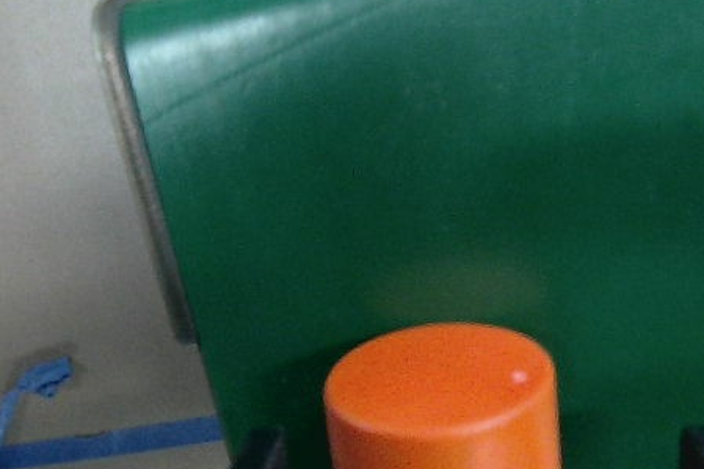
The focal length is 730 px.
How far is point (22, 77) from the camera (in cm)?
23.8
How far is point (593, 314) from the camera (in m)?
0.160
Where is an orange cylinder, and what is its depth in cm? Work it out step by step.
Location: (442, 413)
Edges: (332, 446), (557, 436)
Size in pixels = sqrt((557 - 332)**2 + (446 - 436)**2) = 225 px
Physical size ~ 4.4 cm
Depth = focal length * physical size / size in pixels = 730 * 4.4 / 225 = 14.3 cm
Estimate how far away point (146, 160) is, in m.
0.163
